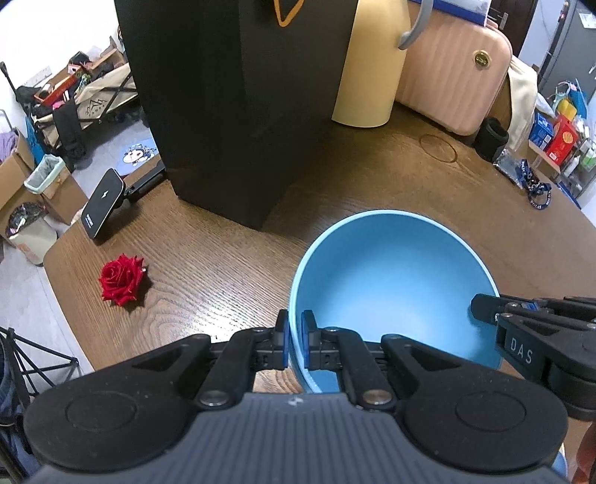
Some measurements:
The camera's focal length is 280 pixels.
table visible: Yes
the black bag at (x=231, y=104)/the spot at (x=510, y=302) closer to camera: The spot at (x=510, y=302)
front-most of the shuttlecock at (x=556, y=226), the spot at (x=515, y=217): Not in view
